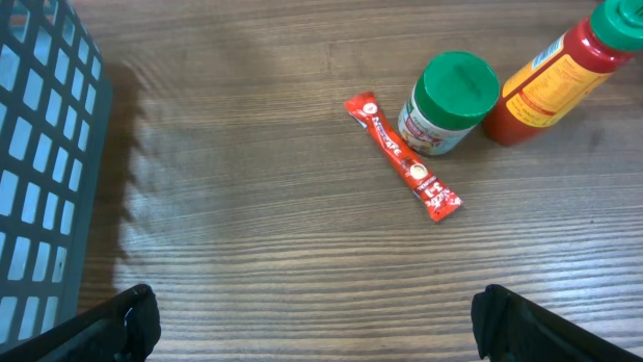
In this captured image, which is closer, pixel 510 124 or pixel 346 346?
pixel 346 346

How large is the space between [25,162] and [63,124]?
56 mm

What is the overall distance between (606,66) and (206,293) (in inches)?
14.37

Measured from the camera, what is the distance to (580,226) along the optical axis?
33.4 cm

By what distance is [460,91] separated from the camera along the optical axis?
0.281 meters

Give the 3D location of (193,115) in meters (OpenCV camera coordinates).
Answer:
(-0.136, -0.069, 0.359)

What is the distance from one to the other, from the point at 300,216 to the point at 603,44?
0.882 feet

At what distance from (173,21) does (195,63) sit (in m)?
0.069

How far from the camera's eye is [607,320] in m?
0.307

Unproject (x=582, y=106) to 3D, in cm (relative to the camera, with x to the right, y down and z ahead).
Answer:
(29.4, -8.4, 37.8)

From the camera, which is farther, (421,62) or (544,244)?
(421,62)

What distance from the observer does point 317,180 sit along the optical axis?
1.115ft

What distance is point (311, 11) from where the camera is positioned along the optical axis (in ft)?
1.341

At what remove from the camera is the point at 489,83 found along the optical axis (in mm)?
282

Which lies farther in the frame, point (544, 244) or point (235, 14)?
point (235, 14)

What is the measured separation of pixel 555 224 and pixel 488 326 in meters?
0.304

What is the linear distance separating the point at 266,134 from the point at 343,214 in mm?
116

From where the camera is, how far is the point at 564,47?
256mm

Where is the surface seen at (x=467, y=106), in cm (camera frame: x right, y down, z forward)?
(12.0, -6.1, 27.7)

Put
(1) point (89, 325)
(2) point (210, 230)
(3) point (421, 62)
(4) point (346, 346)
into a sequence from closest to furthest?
1. (1) point (89, 325)
2. (4) point (346, 346)
3. (2) point (210, 230)
4. (3) point (421, 62)

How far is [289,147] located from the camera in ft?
1.150

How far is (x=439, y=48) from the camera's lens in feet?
1.305

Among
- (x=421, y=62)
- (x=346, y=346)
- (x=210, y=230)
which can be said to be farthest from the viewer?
(x=421, y=62)
